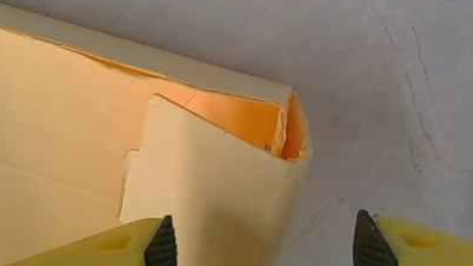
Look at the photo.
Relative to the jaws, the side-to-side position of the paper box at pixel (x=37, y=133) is 2.7 inches to the left.
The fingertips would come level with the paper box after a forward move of 2.0 inches.
